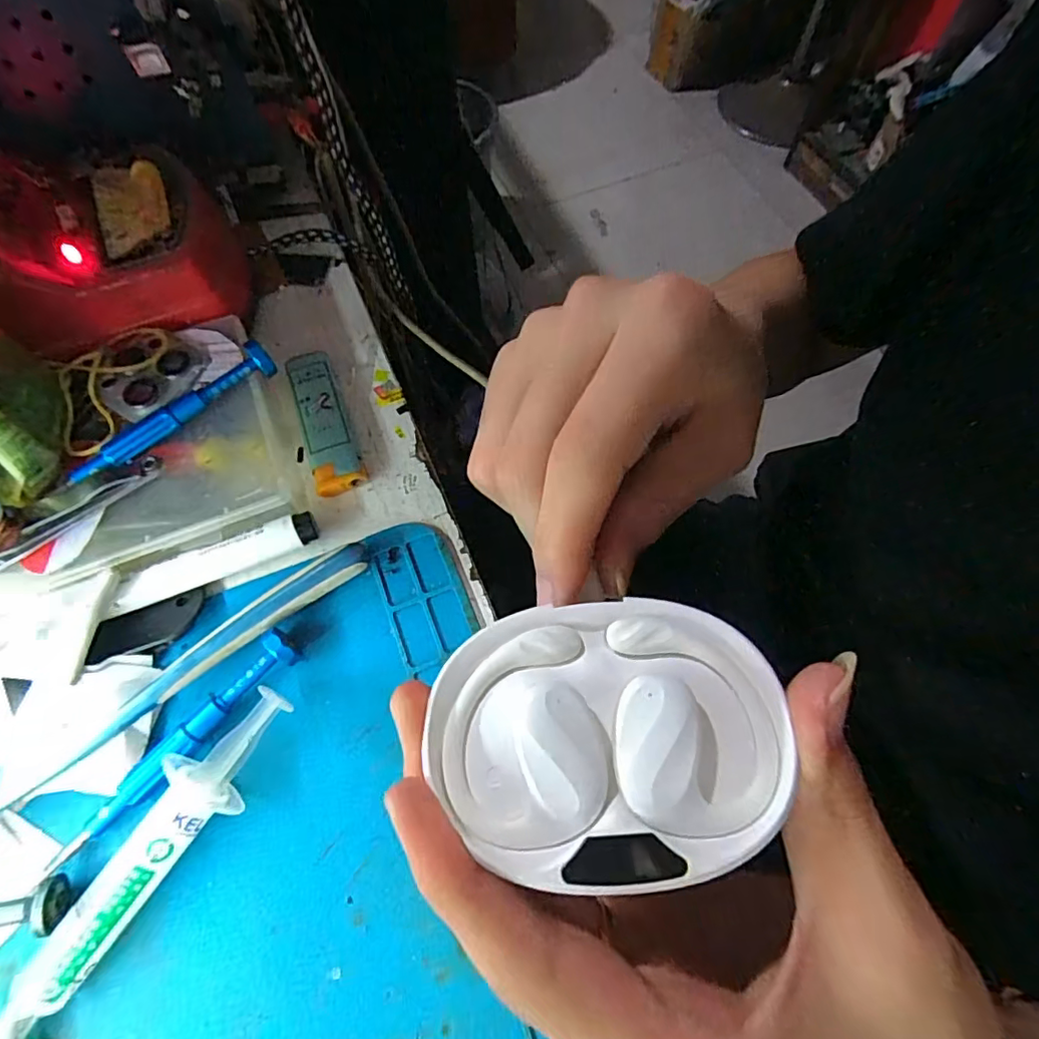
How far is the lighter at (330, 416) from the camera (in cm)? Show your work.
Opposite edges: (301, 355), (344, 492)
Actual span across the view ≈ 7.0 cm
Span in pixels = √((344 - 301)² + (492 - 355)²) = 144 px
Focal length ≈ 570 px
Distance from the camera = focal length × actual span / span in pixels = 570 × 7.0 / 144 = 27.7 cm
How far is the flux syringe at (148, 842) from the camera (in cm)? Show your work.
Opposite edges: (288, 702), (0, 1018)
Actual span across the view ≈ 15.2 cm
Span in pixels = √((288 - 0)² + (1018 - 702)²) = 428 px
Distance from the camera = focal length × actual span / span in pixels = 570 × 15.2 / 428 = 20.2 cm
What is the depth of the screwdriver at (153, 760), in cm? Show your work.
Opposite edges: (51, 875), (287, 640)
Actual span across the view ≈ 12.5 cm
Span in pixels = √((287 - 51)² + (875 - 640)²) = 333 px
Distance from the camera = focal length × actual span / span in pixels = 570 × 12.5 / 333 = 21.4 cm
